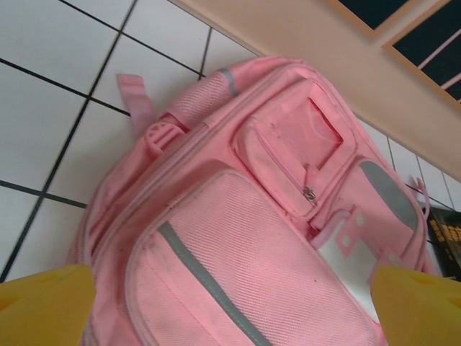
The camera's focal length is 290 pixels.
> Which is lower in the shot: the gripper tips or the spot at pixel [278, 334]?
The spot at pixel [278, 334].
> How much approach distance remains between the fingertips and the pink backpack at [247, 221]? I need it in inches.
4.9 inches.
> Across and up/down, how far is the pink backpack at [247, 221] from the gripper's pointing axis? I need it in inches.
0.5 inches to the right and 2.6 inches down.
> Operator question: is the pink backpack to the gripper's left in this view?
Nope.
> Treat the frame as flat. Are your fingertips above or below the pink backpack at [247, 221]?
Below.
